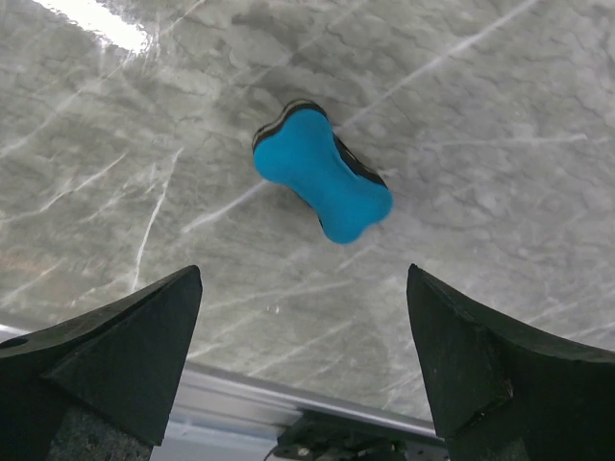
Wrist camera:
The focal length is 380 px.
The small blue bone-shaped eraser at column 300, row 154 is located 5.4 centimeters from the end effector's fingertips.
